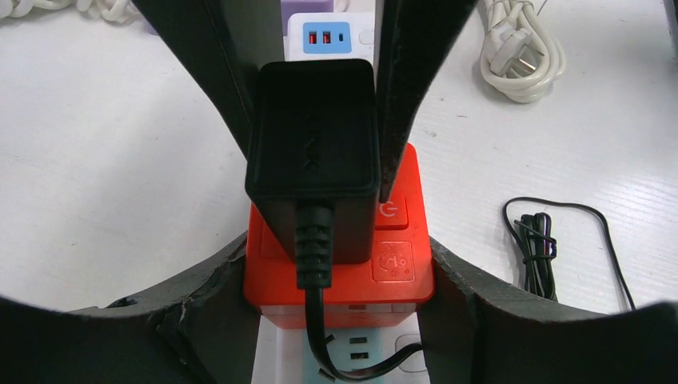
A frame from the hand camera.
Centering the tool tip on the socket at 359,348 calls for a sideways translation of 9 millimetres to the right.
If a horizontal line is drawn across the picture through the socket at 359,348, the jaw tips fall above it.
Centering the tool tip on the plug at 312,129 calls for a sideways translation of 6 millimetres to the left.
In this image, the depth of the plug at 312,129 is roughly 79 millimetres.
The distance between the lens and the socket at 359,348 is 160 millimetres.
